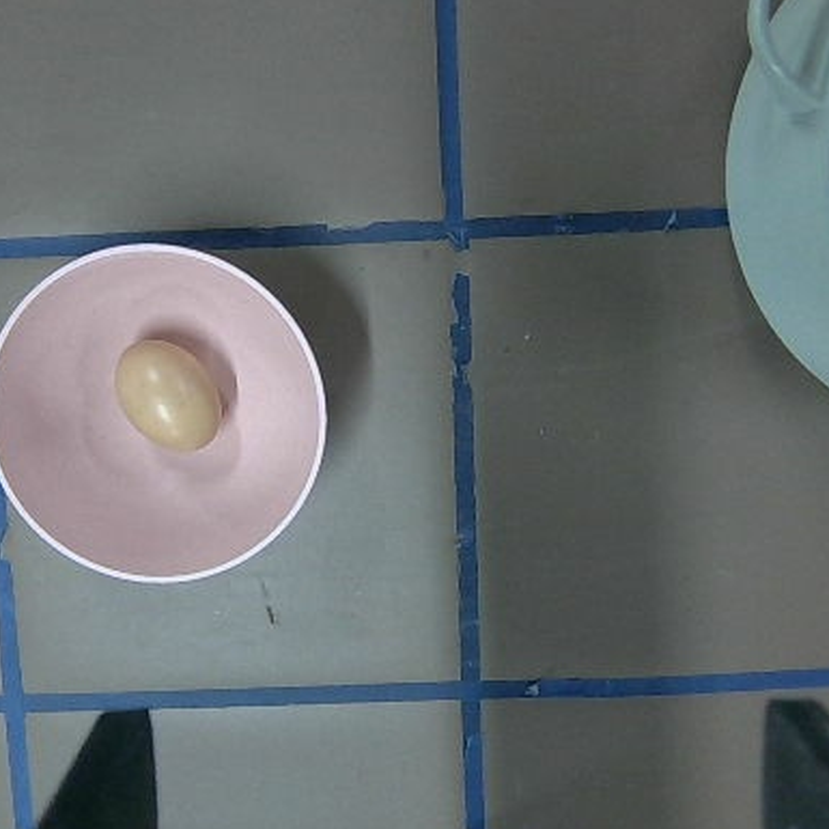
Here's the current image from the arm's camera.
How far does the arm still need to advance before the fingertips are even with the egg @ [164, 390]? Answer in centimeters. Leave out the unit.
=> 31.2
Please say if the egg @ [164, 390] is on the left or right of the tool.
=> left
